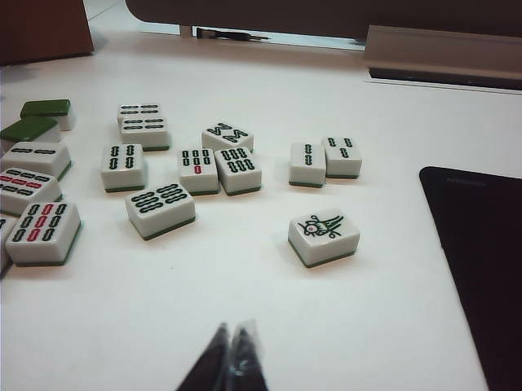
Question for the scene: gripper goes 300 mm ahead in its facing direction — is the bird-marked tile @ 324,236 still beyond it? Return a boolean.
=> False
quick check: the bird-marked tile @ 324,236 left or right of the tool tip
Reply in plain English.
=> In the photo, the bird-marked tile @ 324,236 is found to the right of the gripper.
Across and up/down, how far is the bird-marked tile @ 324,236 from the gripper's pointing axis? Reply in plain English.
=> Aligning the claw with the bird-marked tile @ 324,236 in gripper coordinates takes 48 mm to the right and 73 mm down.
